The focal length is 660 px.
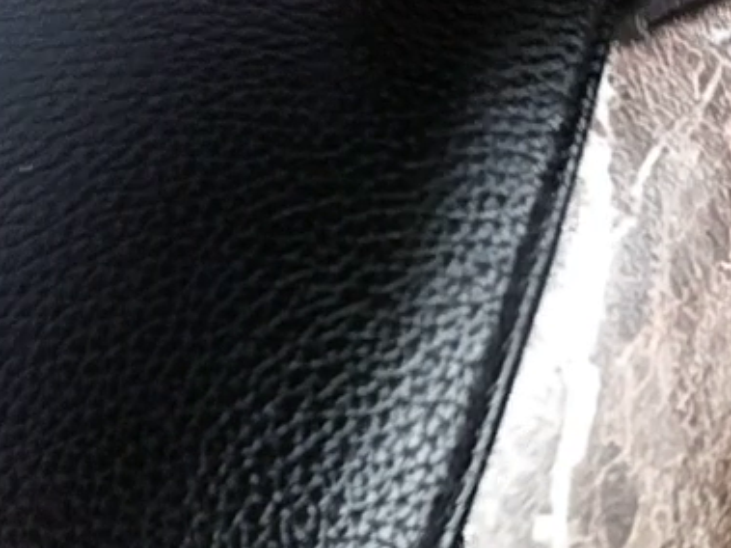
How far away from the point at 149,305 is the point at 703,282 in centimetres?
9.6

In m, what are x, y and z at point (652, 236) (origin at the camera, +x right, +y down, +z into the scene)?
(0.052, -0.007, 0.113)

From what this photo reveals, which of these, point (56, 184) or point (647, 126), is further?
point (647, 126)

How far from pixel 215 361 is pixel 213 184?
0.071 feet

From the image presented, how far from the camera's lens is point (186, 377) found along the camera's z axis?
0.247 ft

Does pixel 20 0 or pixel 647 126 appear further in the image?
pixel 647 126

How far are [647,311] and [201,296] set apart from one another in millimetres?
77

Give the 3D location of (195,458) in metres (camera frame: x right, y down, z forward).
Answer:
(-0.020, 0.021, 0.073)

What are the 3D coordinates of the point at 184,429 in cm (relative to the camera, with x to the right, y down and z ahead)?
(-2.1, 1.8, 7.4)

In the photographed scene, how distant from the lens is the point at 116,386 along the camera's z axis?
0.07 metres

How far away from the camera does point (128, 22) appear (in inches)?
3.24

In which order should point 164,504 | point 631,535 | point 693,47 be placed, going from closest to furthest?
point 164,504, point 631,535, point 693,47

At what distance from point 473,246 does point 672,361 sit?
52 millimetres

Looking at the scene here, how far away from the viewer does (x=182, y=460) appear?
0.239 ft

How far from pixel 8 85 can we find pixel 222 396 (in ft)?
0.17

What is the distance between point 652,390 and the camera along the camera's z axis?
4.23 inches

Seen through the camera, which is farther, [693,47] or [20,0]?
[693,47]

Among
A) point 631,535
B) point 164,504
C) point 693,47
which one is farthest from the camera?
point 693,47

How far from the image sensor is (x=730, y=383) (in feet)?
0.36

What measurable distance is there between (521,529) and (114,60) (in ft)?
0.30

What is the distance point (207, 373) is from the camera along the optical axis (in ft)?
0.25

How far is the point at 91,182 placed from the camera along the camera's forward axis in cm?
7.9

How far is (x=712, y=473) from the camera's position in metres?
0.11
